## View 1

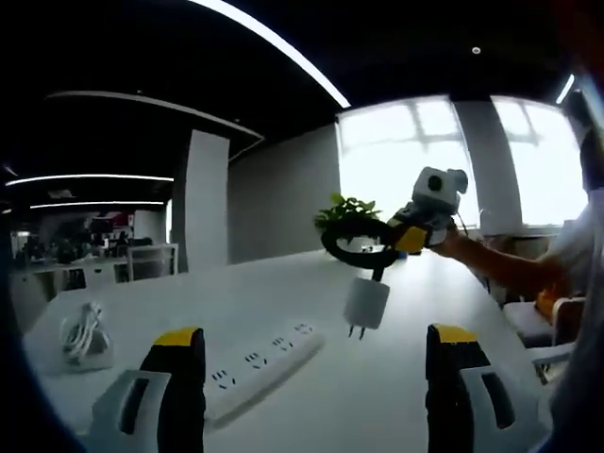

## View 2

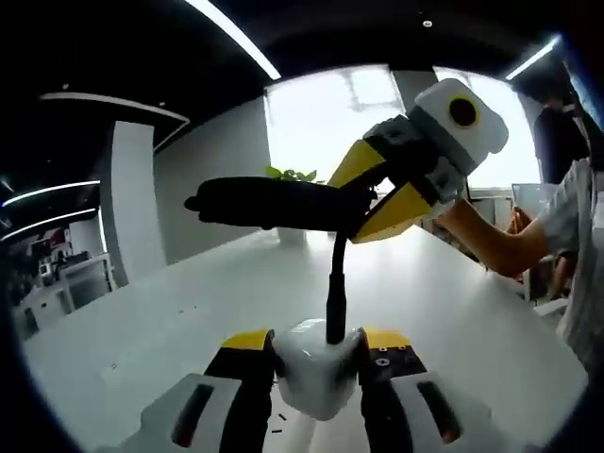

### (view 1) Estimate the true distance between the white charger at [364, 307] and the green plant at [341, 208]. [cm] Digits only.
90.7

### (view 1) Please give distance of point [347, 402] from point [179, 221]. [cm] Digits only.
298.2

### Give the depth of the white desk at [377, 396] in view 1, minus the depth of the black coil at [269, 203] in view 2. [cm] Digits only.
6.6

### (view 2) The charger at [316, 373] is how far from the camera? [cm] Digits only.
7.7

